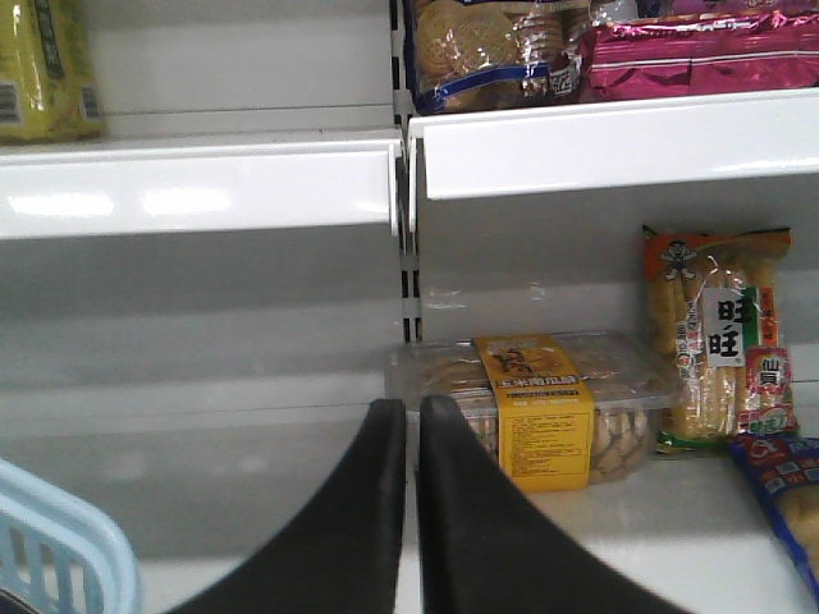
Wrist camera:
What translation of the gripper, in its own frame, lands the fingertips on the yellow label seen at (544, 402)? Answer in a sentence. It's 4.2 inches to the right, 7.4 inches down and 12.6 inches forward in the gripper's frame.
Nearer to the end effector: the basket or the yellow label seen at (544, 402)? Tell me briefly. It's the basket that's closer.
